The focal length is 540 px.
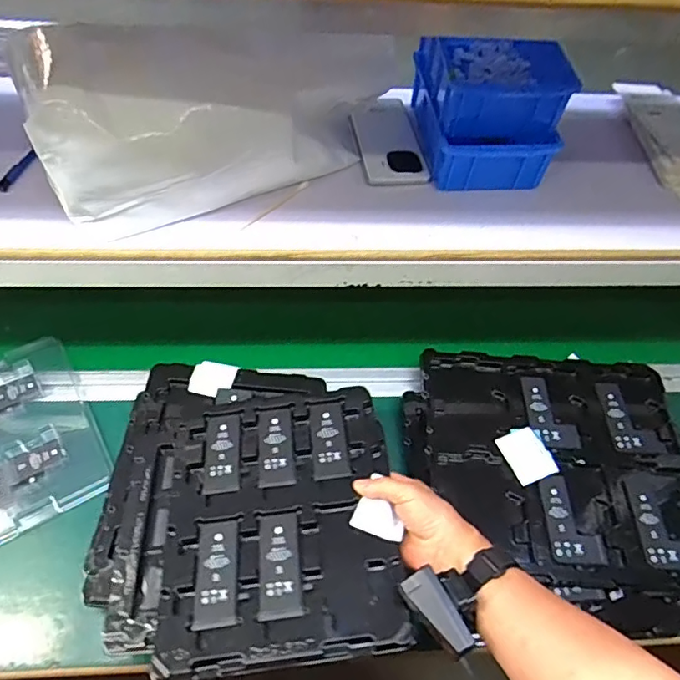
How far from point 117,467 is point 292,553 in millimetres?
242

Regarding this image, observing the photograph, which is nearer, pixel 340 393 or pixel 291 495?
pixel 291 495

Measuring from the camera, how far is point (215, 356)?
768 mm

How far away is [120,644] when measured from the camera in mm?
485

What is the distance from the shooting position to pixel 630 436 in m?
0.669

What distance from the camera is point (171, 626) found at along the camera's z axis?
0.470m

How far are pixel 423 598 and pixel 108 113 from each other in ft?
1.572

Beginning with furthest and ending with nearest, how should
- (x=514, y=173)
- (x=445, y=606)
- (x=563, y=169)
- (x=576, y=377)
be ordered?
(x=563, y=169) → (x=576, y=377) → (x=514, y=173) → (x=445, y=606)

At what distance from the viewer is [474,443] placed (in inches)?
25.69

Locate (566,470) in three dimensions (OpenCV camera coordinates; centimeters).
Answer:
(26.6, 15.3, 63.9)

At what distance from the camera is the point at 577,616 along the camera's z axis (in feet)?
1.365

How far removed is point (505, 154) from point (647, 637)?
0.531 meters

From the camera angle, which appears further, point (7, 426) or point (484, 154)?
point (7, 426)

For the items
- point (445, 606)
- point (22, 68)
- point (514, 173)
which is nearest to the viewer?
point (445, 606)

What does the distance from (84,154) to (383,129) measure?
0.358 m

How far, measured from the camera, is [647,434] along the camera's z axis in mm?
674

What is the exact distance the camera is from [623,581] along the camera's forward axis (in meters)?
0.574

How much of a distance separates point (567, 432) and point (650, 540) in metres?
0.142

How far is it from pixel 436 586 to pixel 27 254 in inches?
19.19

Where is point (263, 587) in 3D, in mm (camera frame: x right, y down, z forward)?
(-68, 222, 487)

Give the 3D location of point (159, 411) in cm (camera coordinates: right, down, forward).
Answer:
(-21.5, 8.5, 64.7)

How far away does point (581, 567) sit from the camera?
0.580 metres
